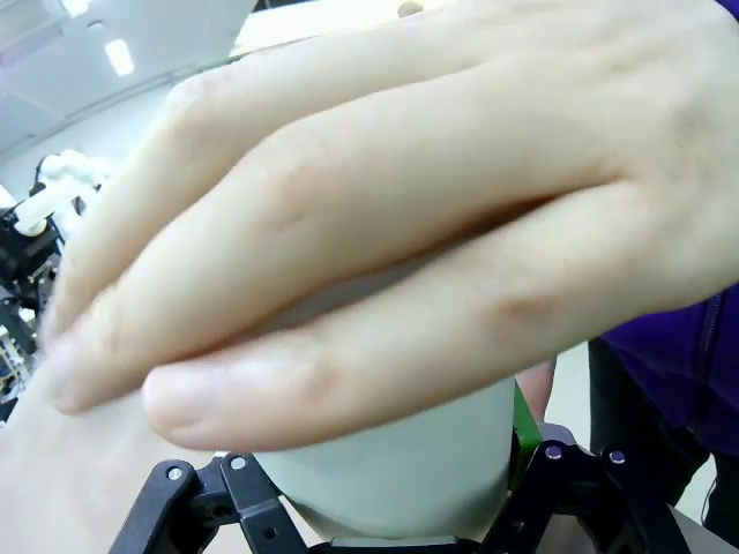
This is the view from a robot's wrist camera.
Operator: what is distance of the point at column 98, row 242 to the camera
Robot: About 7.0 centimetres.
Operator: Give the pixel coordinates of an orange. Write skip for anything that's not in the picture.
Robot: skip
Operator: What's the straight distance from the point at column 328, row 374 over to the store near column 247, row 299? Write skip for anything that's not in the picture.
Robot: skip
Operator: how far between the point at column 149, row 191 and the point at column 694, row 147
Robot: About 9.1 centimetres.
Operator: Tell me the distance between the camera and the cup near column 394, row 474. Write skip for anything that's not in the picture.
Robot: About 8.1 centimetres.
